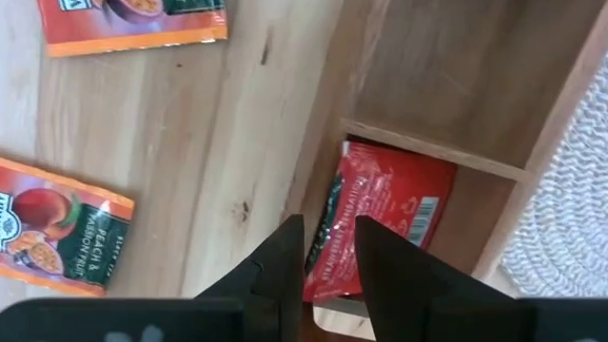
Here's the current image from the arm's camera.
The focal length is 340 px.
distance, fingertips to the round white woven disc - 15 cm.
